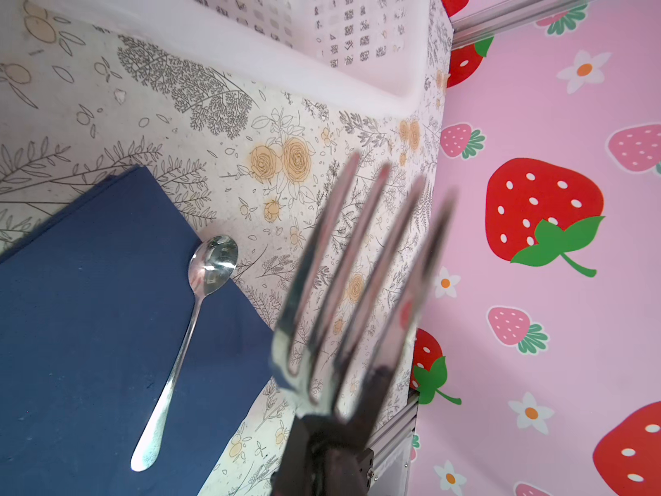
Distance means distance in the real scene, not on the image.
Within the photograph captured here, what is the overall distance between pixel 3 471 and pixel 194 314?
0.380 feet

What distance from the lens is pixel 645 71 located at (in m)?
0.455

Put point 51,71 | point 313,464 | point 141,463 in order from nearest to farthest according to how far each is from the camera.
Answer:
point 313,464, point 51,71, point 141,463

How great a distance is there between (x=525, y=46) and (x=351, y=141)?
18.17 inches

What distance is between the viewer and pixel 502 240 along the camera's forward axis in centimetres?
54.8

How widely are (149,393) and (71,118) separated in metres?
0.164

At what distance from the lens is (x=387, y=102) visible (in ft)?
0.629

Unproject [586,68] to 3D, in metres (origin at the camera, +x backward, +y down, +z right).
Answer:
(-0.499, -0.279, 0.425)

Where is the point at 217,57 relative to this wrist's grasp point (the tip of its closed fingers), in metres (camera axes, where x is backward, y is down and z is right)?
(-0.008, -0.118, -0.035)

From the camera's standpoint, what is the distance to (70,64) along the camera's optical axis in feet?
0.473

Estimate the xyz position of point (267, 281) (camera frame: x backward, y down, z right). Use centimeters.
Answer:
(-25.9, 3.0, -6.1)

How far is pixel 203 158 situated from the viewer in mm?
204

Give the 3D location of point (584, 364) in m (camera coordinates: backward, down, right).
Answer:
(-0.465, 0.179, 0.414)

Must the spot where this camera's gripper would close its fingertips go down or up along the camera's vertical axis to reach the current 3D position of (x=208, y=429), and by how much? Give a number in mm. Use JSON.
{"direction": "down", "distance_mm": 86}

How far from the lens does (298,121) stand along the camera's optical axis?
0.896 ft

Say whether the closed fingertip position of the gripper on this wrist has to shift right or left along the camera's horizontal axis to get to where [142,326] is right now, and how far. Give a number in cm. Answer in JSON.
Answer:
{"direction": "left", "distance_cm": 12.0}

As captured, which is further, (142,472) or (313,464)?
(142,472)

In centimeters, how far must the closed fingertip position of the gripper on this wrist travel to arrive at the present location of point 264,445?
23.7

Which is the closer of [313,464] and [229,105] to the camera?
[313,464]

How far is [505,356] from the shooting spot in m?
0.531

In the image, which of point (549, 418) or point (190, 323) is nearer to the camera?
point (190, 323)

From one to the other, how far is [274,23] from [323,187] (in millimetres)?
139

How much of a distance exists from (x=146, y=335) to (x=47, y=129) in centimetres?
12.2

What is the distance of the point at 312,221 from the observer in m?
0.300

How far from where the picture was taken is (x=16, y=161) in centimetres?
13.1

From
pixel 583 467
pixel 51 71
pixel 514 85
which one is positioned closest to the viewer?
pixel 51 71

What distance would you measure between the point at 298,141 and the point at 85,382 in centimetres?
23.9
